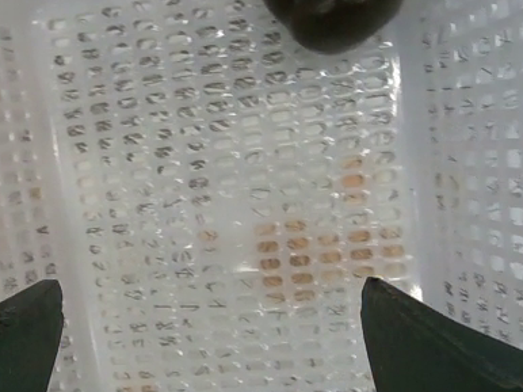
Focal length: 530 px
Is the horizontal gap from the white perforated basket at (75, 101) to the right edge bigger than half the image width?
A. no
B. yes

B

Suppose a fan blew on the white perforated basket at (75, 101) from the side that faces away from the centre of the picture. Which way would it get pushed, right or left?
A. left
B. right

B

